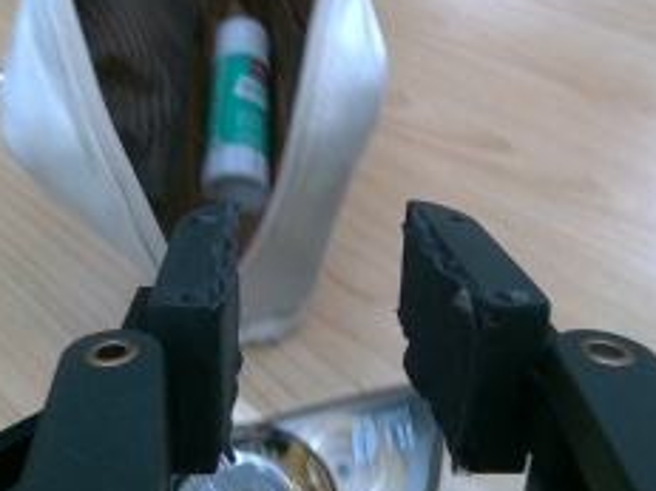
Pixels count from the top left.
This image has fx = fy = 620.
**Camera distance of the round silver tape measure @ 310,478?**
Its depth is about 16.2 cm.

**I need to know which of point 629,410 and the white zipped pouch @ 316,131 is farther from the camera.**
The white zipped pouch @ 316,131 is further away.

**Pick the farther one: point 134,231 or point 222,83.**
Point 222,83 is the farther one.

